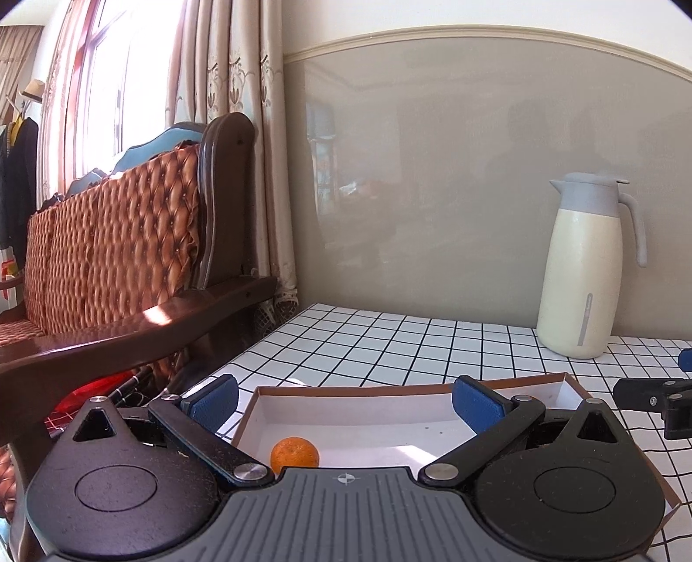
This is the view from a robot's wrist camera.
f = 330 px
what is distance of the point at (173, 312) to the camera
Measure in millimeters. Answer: The camera is 437 mm from the point at (173, 312).
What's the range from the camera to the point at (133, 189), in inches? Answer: Somewhere near 24.6 in.
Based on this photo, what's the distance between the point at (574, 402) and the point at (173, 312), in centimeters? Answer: Just about 53.1 cm.
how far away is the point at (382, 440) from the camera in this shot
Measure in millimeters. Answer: Looks like 279 mm.
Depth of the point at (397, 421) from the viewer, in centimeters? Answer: I'd say 29.7 cm.
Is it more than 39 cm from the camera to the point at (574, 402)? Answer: no
